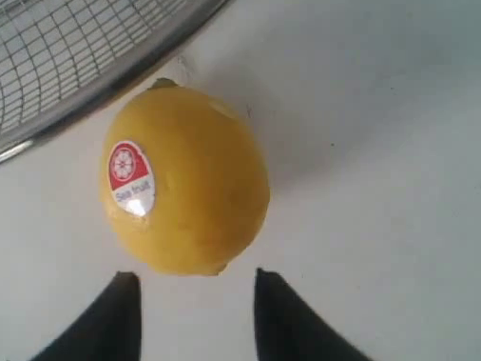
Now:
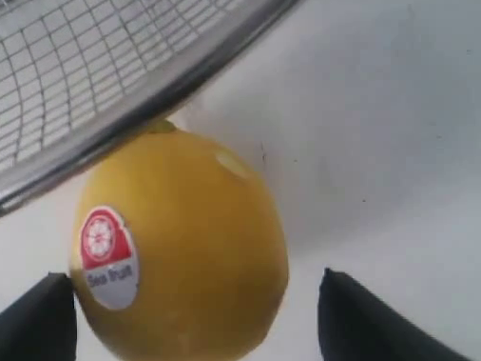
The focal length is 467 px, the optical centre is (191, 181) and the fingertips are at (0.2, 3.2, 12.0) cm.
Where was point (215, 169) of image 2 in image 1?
[209, 111]
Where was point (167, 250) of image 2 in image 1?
[175, 168]
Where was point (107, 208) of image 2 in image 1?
[128, 141]
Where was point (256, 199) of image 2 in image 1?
[241, 131]
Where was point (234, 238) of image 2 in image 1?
[225, 159]
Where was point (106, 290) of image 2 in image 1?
[131, 201]
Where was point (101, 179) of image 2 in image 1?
[121, 121]
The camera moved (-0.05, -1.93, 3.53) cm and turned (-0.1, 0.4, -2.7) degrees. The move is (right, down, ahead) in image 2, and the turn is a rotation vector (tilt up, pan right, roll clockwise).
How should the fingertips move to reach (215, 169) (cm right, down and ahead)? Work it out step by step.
Same point in image 1: (209, 111)
Lens distortion: small
Without the rotation = (209, 111) rotated by (0.1, -0.4, 2.7) degrees = (209, 111)
Disparity in y = 111 - 169 = -58 px
Pixels from centre = 111 - 181 = -70 px
Depth = (focal length · move down - pixels from centre · move ahead) / disparity = (467 · (-1.93) - (-70) · 3.53) / (-58) = (-901.31 - (-247.1)) / (-58) = -654.21 / (-58) = 11.3 cm
Right of the camera = (x - centre x) · depth / focal length = (215 - 191) · 11.3 / 467 = 0.6 cm
Down from the camera = (y - centre y) · depth / focal length = (169 - 181) · 11.3 / 467 = -0.3 cm
From the fingertips = (right, down, depth) - fingertips = (0.6, -0.3, 11.3) - (0.2, 3.2, 12.0) = (0.4, -3.5, -0.7) cm
Is that point where the fingertips would close? no
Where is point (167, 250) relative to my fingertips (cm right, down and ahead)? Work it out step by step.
Same point in image 1: (175, 168)
Lens distortion: small
Without the rotation = (175, 168) rotated by (0.1, -0.4, 2.7) degrees = (172, 166)
Disparity in y = 166 - 250 = -84 px
Pixels from centre = 166 - 181 = -15 px
Depth = (focal length · move down - pixels from centre · move ahead) / disparity = (467 · (-1.93) - (-15) · 3.53) / (-84) = (-901.31 - (-52.95)) / (-84) = -848.36 / (-84) = 10.1 cm
Right of the camera = (x - centre x) · depth / focal length = (167 - 191) · 10.1 / 467 = -0.5 cm
Down from the camera = (y - centre y) · depth / focal length = (250 - 181) · 10.1 / 467 = 1.5 cm
From the fingertips = (right, down, depth) - fingertips = (-0.5, 1.5, 10.1) - (0.2, 3.2, 12.0) = (-0.7, -1.7, -1.9) cm
Is that point where the fingertips would close? no
